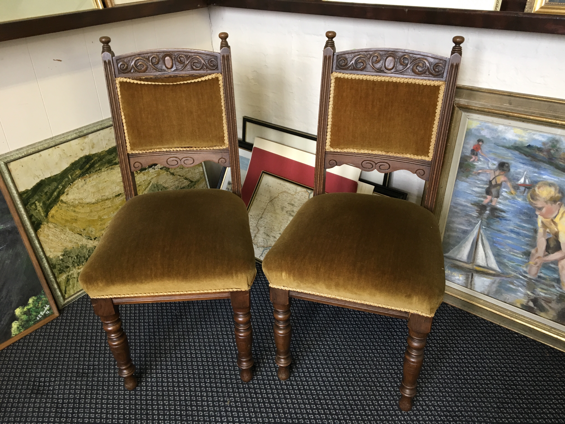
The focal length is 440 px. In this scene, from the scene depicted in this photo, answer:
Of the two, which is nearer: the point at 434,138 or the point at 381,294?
the point at 381,294

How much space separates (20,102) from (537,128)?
6.15ft

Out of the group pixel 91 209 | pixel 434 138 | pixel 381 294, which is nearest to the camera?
pixel 381 294

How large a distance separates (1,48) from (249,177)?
1181 millimetres

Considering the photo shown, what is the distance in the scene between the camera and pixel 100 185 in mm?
2020

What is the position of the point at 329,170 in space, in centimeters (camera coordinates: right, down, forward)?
(22, -19, 206)

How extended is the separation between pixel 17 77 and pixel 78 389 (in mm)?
1173

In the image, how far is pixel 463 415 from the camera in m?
1.55

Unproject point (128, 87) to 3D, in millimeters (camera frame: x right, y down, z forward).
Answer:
(-555, -449, 1602)

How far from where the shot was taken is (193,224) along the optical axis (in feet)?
4.99

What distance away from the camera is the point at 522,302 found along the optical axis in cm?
182

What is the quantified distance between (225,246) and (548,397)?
1283mm

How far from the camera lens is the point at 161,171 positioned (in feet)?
7.47

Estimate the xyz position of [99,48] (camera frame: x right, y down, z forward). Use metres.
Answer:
(-0.76, -0.68, 1.84)

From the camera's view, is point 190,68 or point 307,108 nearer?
point 190,68

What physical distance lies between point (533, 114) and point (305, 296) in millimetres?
1001

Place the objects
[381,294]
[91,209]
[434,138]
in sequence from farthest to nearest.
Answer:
[91,209], [434,138], [381,294]

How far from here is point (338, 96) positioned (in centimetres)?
159

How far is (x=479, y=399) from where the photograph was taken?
1.60 metres

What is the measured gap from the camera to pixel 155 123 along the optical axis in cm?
167

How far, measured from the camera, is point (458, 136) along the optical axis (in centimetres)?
172

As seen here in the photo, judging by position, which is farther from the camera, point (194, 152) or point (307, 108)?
point (307, 108)

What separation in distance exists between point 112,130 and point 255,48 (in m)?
0.76
